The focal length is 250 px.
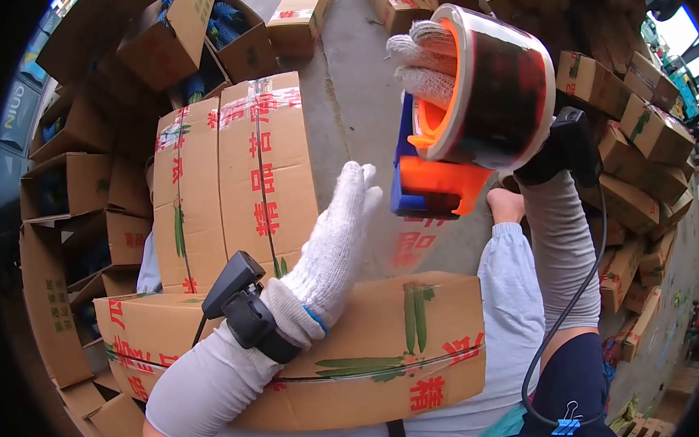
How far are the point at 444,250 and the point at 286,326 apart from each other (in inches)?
21.75

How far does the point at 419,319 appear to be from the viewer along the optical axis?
223mm

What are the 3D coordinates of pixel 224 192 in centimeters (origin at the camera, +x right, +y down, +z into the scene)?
(-20.1, -4.1, 35.8)

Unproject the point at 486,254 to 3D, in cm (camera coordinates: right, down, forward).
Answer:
(34.9, 9.4, 55.9)

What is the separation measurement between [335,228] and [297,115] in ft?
0.93

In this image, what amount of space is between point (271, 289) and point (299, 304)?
0.03 meters

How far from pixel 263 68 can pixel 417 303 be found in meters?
0.72

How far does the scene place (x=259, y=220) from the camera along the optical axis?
356 mm

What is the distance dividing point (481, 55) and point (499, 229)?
0.60m

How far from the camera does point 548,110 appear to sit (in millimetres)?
76

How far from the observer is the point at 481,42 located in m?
0.07

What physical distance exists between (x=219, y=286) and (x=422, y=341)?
0.658 ft

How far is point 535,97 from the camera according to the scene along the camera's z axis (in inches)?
2.89

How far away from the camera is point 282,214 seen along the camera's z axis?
35.9cm

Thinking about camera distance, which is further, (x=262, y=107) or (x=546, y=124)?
(x=262, y=107)

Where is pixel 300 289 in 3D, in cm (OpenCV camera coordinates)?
(-3.6, 5.2, 17.4)

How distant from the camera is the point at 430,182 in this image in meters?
0.17

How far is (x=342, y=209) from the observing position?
0.18 meters

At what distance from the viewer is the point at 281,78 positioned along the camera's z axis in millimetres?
384
